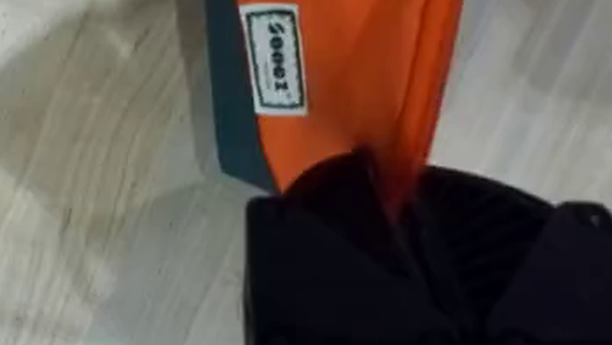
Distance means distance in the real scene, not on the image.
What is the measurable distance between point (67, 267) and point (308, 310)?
15.9 centimetres

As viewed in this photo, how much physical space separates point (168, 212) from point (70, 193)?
0.04 m

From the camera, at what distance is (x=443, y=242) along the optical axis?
0.15m

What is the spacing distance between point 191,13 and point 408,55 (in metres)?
0.10

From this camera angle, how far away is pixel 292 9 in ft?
0.65

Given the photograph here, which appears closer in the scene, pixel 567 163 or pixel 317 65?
pixel 317 65

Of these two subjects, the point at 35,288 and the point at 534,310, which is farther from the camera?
the point at 35,288

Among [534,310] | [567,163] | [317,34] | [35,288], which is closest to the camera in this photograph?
[534,310]

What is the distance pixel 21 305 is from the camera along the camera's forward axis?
0.25m

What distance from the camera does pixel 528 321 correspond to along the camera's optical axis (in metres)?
0.12

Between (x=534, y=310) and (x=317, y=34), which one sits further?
(x=317, y=34)

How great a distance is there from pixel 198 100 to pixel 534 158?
0.546ft

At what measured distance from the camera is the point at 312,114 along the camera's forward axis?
202 mm

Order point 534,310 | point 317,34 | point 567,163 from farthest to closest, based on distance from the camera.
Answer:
point 567,163
point 317,34
point 534,310

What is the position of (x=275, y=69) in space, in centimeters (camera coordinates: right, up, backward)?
(-1.0, 3.3, -20.5)

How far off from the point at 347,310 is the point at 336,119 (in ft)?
0.27

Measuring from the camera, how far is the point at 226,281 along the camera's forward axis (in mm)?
278

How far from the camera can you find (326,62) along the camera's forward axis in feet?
0.64

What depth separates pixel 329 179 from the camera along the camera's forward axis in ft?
0.55

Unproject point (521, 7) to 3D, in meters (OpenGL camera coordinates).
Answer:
(0.096, 0.074, -0.294)

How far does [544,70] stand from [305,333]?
0.752 ft

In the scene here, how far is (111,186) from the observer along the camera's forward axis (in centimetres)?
24.9

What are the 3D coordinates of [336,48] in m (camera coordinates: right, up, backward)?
(0.009, 0.037, -0.191)
